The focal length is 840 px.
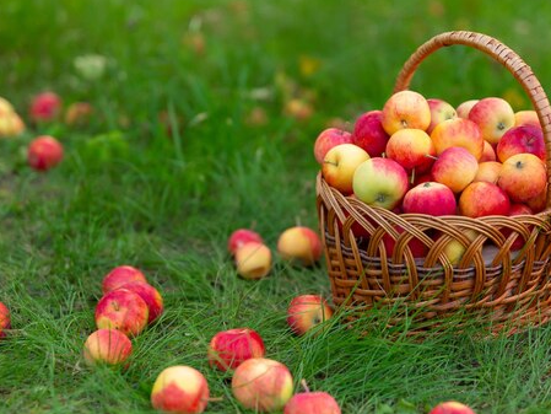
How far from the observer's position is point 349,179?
2447mm

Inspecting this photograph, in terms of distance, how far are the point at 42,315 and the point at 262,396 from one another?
2.79ft

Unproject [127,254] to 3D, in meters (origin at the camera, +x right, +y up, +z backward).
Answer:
(-0.54, -0.17, -3.02)

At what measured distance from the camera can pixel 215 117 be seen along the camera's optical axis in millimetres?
3707

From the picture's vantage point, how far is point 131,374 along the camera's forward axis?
2.31 metres

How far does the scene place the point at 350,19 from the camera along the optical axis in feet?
16.4

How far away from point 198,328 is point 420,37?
2.72m

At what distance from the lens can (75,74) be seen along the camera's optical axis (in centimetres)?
441

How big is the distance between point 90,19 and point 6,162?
4.14 ft

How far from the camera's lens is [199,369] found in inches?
92.1

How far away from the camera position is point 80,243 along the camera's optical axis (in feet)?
10.0

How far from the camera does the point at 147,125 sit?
12.8ft

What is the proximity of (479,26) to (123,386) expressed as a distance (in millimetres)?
3464

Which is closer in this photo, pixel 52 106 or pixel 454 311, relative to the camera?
pixel 454 311

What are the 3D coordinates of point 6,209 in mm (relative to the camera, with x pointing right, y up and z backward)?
(-1073, -10, -3348)

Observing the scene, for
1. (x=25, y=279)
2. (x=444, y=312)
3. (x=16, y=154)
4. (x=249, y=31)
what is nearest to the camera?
(x=444, y=312)

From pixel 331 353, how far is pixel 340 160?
1.83 ft

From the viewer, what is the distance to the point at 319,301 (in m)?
2.60

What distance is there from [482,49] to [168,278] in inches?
51.9

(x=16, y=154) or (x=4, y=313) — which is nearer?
(x=4, y=313)

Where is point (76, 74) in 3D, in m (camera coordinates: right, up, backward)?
(-1.04, 0.69, -4.40)

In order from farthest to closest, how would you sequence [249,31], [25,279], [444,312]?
[249,31] → [25,279] → [444,312]

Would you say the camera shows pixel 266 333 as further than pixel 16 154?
No
